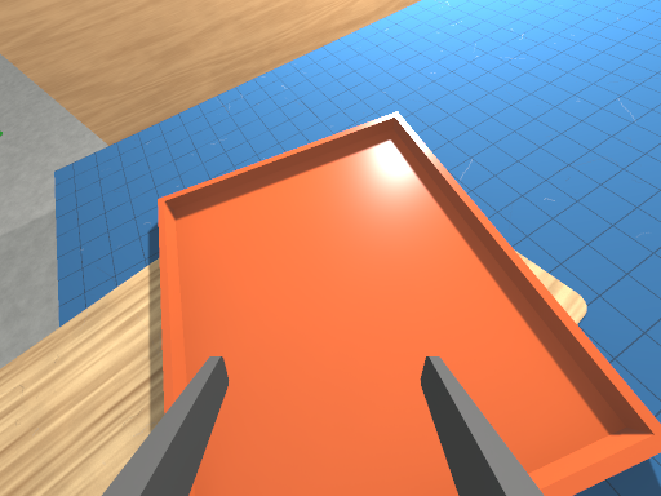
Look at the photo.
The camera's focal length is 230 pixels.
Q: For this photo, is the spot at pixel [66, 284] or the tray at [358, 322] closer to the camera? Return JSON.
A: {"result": "tray at [358, 322]"}
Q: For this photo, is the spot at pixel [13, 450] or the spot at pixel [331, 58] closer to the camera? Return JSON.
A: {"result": "spot at pixel [13, 450]"}
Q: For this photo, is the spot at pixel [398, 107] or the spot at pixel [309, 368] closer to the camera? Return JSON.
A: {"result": "spot at pixel [309, 368]"}
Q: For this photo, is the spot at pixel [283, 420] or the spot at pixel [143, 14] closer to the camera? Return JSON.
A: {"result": "spot at pixel [283, 420]"}
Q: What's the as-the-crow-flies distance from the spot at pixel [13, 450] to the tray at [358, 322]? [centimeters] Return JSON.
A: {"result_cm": 23.4}
